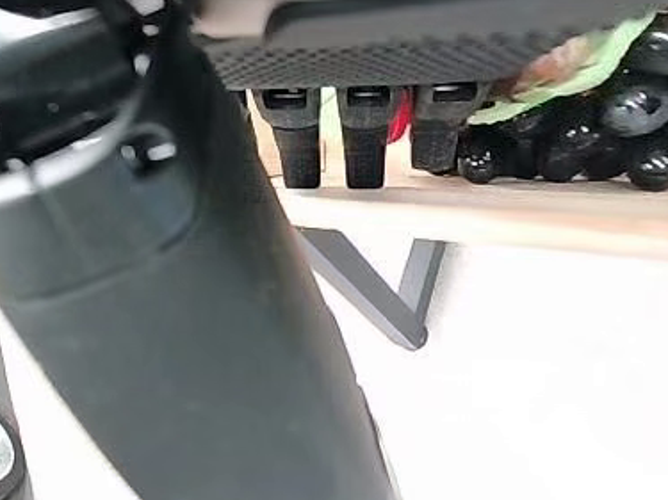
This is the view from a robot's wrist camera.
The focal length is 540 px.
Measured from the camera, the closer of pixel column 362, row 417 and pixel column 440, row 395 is pixel column 362, row 417.
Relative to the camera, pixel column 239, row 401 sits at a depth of 7 centimeters.
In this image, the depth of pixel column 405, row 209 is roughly 16 centimeters.
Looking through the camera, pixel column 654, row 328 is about 47 centimeters away.
